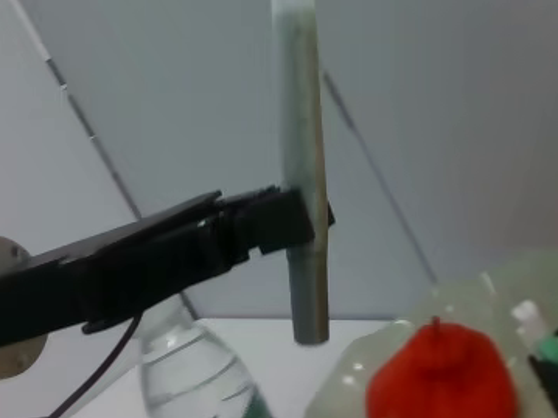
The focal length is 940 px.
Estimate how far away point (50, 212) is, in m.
0.974
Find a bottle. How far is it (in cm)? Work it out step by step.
Position in the image: (202, 395)
Opposite edges: (147, 410), (239, 362)
Size in the image = √((239 - 147)² + (410 - 362)²) = 104 px
Actual size ≈ 5.5 cm
Distance from the camera = focal length × actual size / size in the image = 940 × 5.5 / 104 = 49.7 cm
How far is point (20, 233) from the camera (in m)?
0.955
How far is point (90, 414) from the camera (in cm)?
92.4
